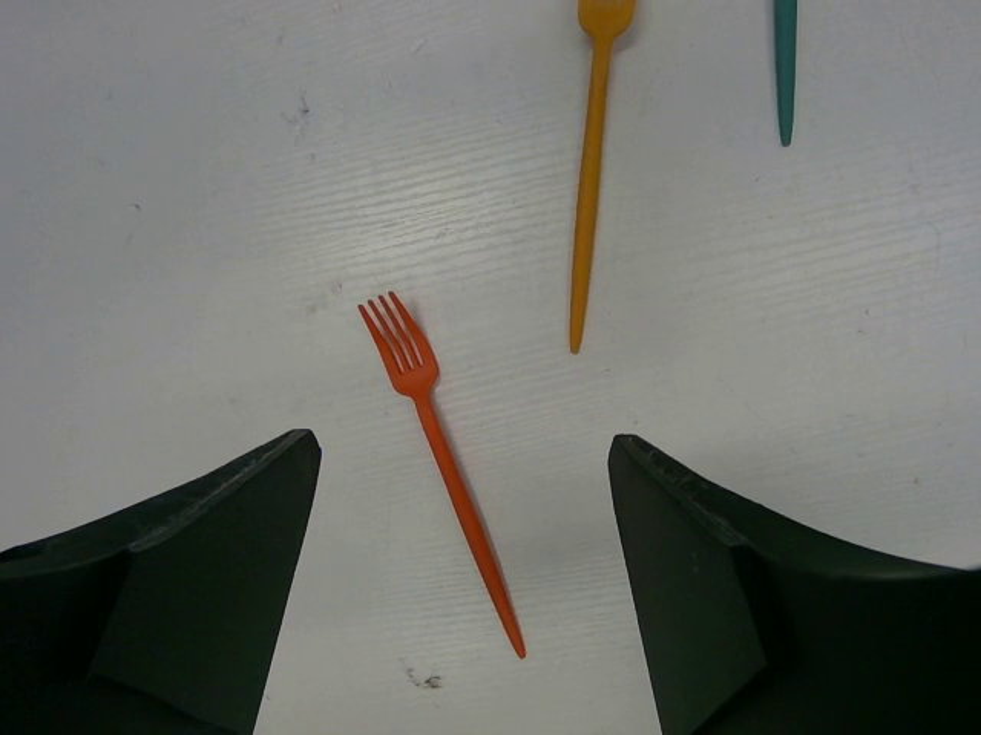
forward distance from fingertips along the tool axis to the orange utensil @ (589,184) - 14.3 cm.
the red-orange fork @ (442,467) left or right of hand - Left.
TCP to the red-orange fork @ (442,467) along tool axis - 5.8 cm.
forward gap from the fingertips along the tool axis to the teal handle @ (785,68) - 17.2 cm.
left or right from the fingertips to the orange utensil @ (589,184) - Right.
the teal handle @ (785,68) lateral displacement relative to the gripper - Right 12.9 cm.
